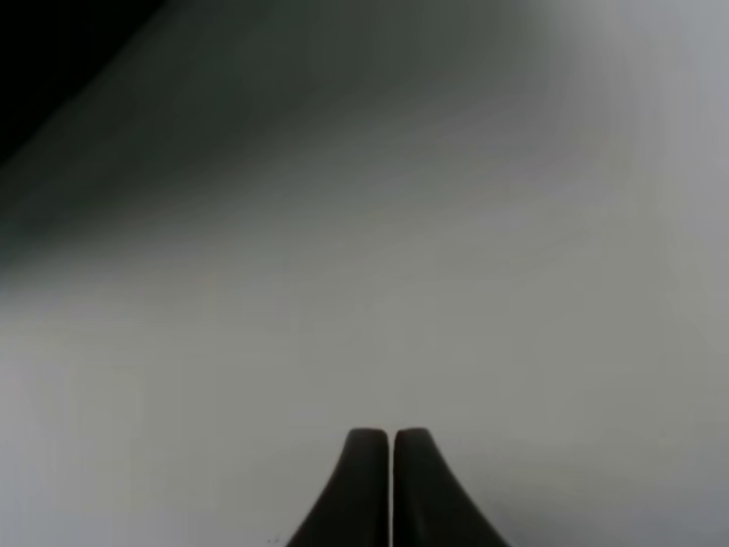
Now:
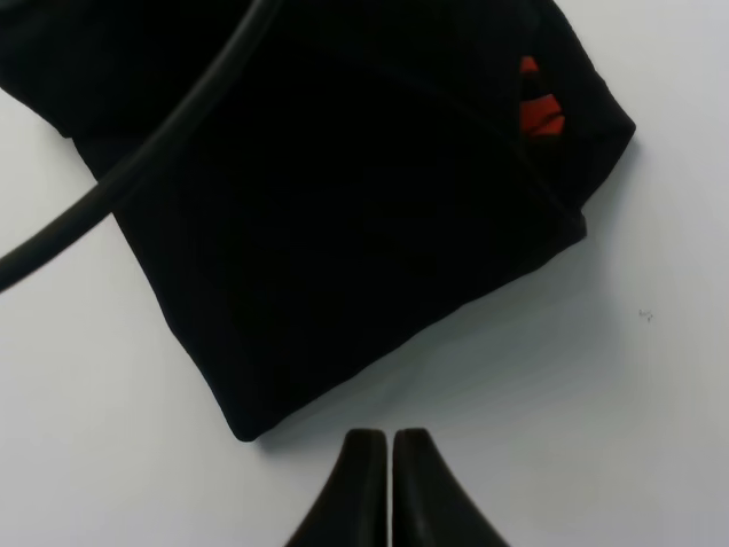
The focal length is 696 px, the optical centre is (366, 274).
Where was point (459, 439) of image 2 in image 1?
[267, 260]
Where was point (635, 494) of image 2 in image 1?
[543, 305]
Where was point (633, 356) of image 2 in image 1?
[539, 86]
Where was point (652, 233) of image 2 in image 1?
out of view
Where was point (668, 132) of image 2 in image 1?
out of view
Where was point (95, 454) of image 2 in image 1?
out of view
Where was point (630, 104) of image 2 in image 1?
out of view
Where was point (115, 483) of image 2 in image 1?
out of view
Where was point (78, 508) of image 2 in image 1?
out of view
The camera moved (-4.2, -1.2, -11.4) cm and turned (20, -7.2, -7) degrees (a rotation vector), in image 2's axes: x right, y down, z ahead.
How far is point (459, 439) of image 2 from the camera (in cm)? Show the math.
Same point in image 1: (267, 260)
Lens distortion: small
Corrected for the turn = (267, 260) rotated by (-20, 7.2, 7) degrees = (340, 503)
Shift in x = 340 - 459 = -119 px
Pixels from centre = 340 - 366 = -26 px
Depth = (focal length * move right - pixels from centre * move ahead) / shift = (696 * (-4.2) - (-26) * (-11.4)) / (-119) = (-2923.2 - 296.4) / (-119) = -3219.6 / (-119) = 27.1 cm
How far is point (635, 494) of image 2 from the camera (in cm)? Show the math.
Same point in image 1: (543, 305)
Lens distortion: small
Corrected for the turn = (543, 305) rotated by (-20, 7.2, 7) degrees = (639, 601)
Shift in y = 601 - 494 = 107 px
Pixels from centre = 601 - 274 = 327 px
Depth = (focal length * move down - pixels from centre * move ahead) / shift = (696 * (-1.2) - 327 * (-11.4)) / 107 = (-835.2 - (-3727.8)) / 107 = 2892.6 / 107 = 27.0 cm
